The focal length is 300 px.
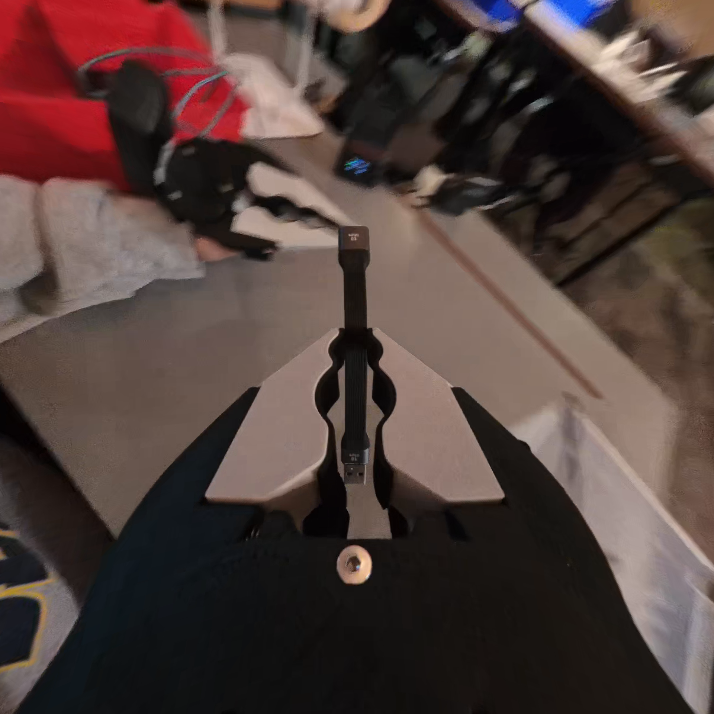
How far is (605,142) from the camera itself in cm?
125.5

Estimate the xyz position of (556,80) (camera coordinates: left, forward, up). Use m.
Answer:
(-0.836, 1.253, 1.158)

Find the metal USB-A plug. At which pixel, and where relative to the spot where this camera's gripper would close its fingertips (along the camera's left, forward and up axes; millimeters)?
[354, 474], offset (1, -8, -71)

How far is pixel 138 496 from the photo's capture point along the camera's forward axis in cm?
24.3

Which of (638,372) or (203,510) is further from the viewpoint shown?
(638,372)

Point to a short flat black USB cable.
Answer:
[355,301]

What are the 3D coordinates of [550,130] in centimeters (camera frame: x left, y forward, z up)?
(-94.1, 145.9, 110.2)

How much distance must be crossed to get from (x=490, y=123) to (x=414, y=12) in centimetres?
64.5

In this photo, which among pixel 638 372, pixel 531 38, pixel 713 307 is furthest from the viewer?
pixel 713 307

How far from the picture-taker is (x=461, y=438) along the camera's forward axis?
78 mm

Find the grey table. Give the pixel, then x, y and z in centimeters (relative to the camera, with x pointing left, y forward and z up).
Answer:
[193,347], at (16.9, 31.0, 0.9)

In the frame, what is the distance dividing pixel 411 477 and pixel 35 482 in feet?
1.016

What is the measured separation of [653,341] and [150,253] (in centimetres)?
311.1

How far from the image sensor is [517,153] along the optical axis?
1.755 meters

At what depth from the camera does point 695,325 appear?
2657mm

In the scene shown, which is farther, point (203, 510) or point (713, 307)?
point (713, 307)

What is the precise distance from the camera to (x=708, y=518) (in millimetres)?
1578

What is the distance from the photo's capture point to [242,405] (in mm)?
89

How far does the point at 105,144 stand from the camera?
30.0 cm

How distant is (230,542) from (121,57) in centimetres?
61.4
